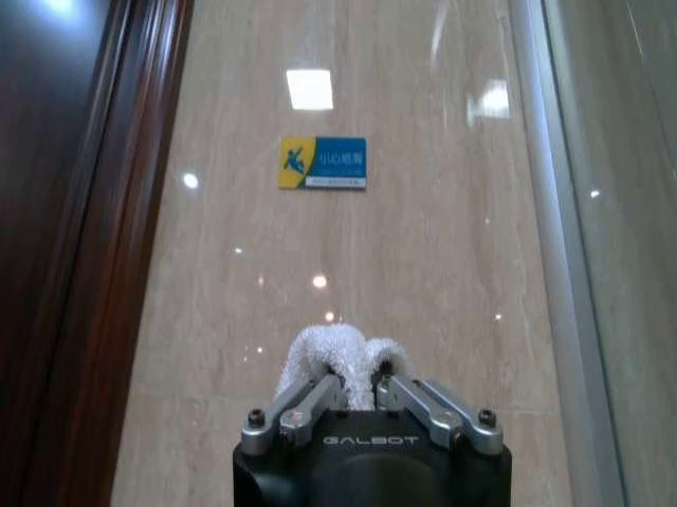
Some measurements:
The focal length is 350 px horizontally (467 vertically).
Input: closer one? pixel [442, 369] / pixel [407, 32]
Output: Pixel [442, 369]
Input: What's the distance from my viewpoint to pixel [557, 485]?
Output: 39.5 centimetres
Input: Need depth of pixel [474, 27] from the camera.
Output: 64.5 centimetres
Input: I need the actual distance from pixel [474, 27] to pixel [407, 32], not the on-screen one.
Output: 13.2 centimetres
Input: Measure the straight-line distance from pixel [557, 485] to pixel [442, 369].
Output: 16.0 centimetres
